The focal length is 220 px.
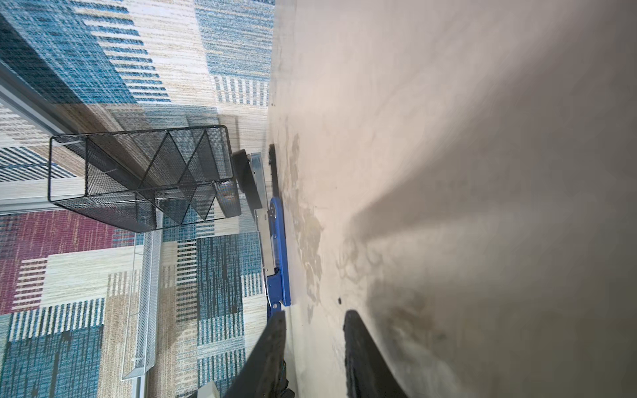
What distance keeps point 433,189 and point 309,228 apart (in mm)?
142

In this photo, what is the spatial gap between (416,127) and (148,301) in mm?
870

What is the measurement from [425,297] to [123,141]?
2.262 ft

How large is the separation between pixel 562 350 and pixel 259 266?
2.805 feet

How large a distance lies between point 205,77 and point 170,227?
58.8 centimetres

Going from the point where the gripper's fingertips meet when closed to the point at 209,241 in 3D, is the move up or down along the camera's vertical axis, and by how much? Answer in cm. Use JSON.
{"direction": "down", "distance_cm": 10.2}

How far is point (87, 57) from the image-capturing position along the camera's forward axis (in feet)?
1.130

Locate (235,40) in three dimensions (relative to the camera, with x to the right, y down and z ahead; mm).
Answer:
(-125, -230, 352)

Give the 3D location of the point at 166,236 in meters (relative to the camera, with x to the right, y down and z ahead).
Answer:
(-0.521, 0.131, 0.781)

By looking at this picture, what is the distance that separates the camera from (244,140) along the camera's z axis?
23.91 inches

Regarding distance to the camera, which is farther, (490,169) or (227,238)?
(227,238)

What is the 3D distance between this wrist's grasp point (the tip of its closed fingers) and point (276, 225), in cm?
24.9

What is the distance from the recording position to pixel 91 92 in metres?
0.398

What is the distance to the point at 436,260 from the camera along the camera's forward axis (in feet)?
0.203

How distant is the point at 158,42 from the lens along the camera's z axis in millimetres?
339

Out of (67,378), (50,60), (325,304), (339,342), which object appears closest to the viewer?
(339,342)

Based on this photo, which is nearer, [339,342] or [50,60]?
[339,342]

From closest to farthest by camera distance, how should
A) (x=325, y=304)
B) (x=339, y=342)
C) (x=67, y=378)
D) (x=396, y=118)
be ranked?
(x=396, y=118), (x=339, y=342), (x=325, y=304), (x=67, y=378)

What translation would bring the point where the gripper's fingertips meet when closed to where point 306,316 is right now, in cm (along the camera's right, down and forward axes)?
(-0.8, 6.8, 14.1)

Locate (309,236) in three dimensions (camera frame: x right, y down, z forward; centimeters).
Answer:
(-0.5, 3.3, 19.7)

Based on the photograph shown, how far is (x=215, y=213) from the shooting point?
84.2 cm

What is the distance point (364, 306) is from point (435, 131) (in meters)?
0.080

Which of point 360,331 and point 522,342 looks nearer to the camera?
point 522,342

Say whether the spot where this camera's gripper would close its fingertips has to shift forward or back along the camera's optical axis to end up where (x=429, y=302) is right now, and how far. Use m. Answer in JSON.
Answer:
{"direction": "back", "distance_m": 0.029}

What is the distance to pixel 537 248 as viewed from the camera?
0.040 m

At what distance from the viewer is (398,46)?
70mm

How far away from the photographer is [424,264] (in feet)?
0.218
